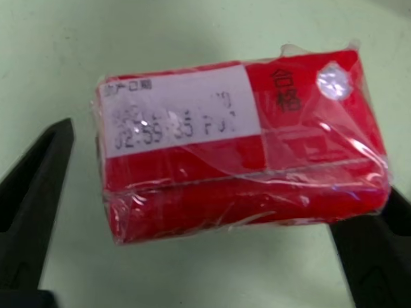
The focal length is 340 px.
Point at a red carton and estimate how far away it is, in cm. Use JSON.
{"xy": [237, 147], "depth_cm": 5.3}
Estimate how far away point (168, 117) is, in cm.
5.5
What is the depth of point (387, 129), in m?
0.144
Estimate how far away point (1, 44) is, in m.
0.150
